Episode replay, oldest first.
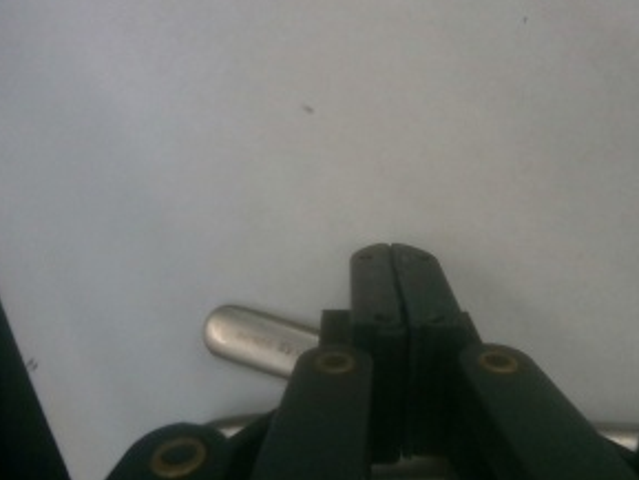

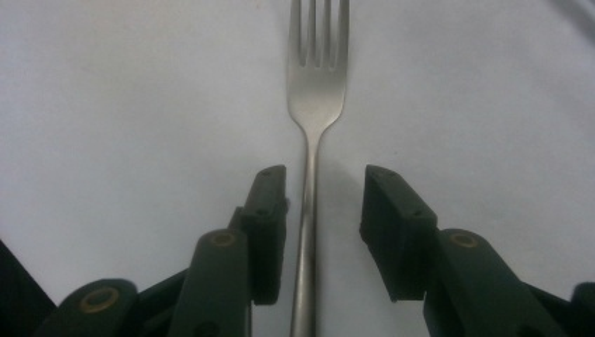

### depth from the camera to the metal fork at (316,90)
Roughly 5.0 inches.

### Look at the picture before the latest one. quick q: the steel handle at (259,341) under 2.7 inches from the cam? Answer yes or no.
No.

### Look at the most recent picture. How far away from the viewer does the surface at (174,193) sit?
Roughly 5.2 inches.

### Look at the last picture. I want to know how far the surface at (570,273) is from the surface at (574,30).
Roughly 3.8 inches.

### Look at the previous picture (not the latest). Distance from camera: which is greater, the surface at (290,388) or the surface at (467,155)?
The surface at (467,155).

